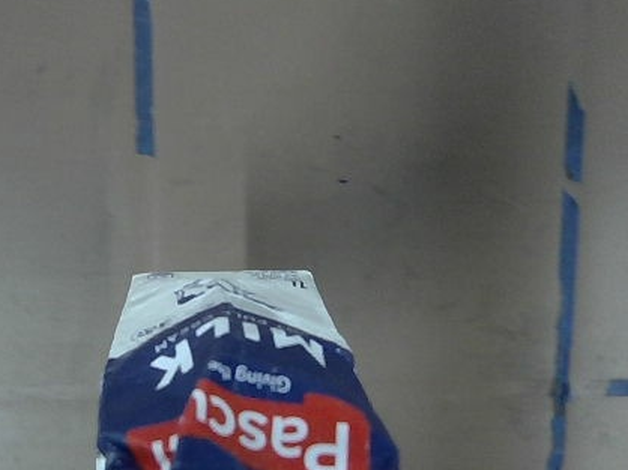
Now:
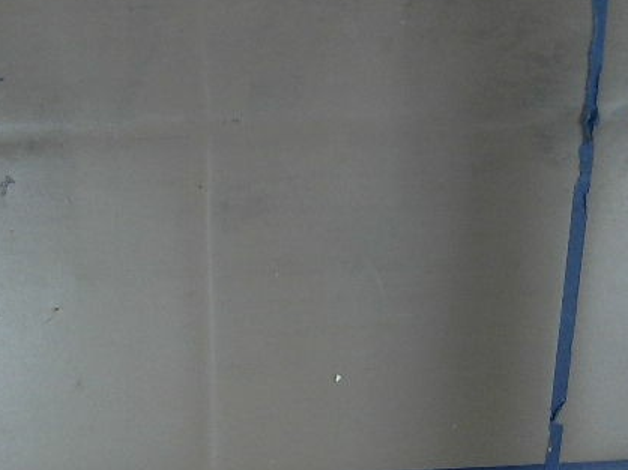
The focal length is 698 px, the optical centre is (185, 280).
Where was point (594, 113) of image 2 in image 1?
[564, 385]
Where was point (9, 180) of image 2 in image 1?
out of view
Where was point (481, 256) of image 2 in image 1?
out of view
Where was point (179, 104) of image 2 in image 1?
hidden
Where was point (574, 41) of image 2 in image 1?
[542, 315]
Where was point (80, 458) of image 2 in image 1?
out of view
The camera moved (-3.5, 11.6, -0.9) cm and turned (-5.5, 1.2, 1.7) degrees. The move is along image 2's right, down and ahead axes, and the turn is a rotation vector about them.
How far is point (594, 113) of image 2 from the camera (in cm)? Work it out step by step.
Same point in image 1: (564, 385)
Lens distortion: small
Without the rotation = (564, 385) rotated by (5.5, -1.2, -1.7) degrees = (544, 306)
Parallax in y = 306 - 113 = 193 px
Pixels from centre = 306 - 280 = 26 px
Depth = (focal length * move down - pixels from centre * move ahead) / parallax = (698 * 11.6 - 26 * (-0.9)) / 193 = (8096.8 - (-23.4)) / 193 = 8120.2 / 193 = 42.1 cm
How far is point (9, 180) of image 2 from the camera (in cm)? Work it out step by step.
Same point in image 1: out of view, so can't triangulate
Depth by eye: about 41.8 cm
